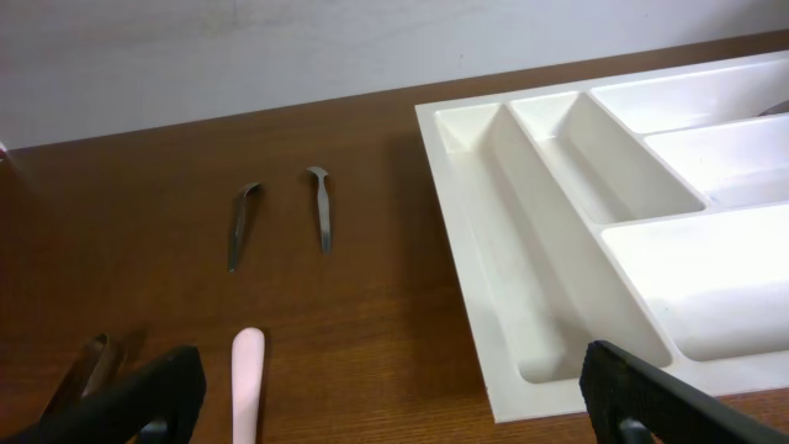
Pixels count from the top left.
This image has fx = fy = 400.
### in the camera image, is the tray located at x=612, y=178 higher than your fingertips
Yes.

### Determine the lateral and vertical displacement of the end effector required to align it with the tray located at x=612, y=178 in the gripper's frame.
It's 194 mm to the right and 49 mm down in the gripper's frame.

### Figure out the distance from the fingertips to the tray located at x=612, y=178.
334 mm in a straight line.

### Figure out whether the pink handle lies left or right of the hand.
Left, that's it.

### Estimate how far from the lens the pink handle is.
274 mm or so.

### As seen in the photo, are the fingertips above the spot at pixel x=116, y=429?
Yes.

